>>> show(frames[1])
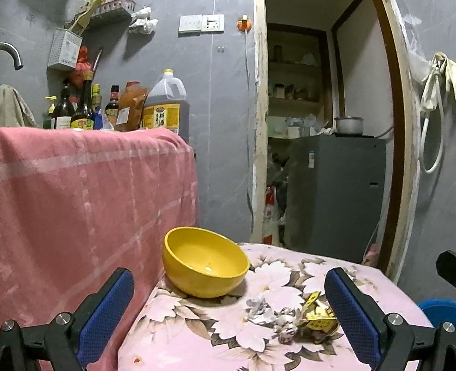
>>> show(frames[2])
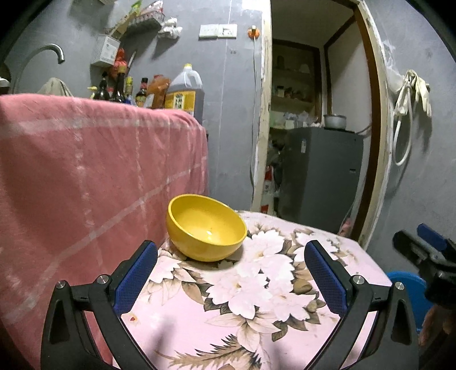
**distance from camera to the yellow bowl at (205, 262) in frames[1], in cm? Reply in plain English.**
The z-distance from the camera to the yellow bowl at (205, 262) in frames[1] is 39 cm.

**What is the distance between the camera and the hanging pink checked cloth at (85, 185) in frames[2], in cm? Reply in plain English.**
Relative to the camera, the hanging pink checked cloth at (85, 185) in frames[2] sits at a depth of 12 cm.

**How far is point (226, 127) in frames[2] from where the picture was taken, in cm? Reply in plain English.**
From the look of it, point (226, 127) in frames[2] is 68 cm from the camera.

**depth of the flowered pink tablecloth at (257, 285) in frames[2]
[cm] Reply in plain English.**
The flowered pink tablecloth at (257, 285) in frames[2] lies at roughly 24 cm from the camera.

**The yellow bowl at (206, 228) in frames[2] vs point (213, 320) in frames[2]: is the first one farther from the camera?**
Yep

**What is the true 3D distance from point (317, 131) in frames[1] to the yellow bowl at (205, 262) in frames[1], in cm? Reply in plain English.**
The 3D distance between point (317, 131) in frames[1] and the yellow bowl at (205, 262) in frames[1] comes to 189 cm.

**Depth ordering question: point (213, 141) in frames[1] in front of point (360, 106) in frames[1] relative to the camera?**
Yep

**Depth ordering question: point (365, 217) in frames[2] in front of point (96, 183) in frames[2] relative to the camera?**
Nope

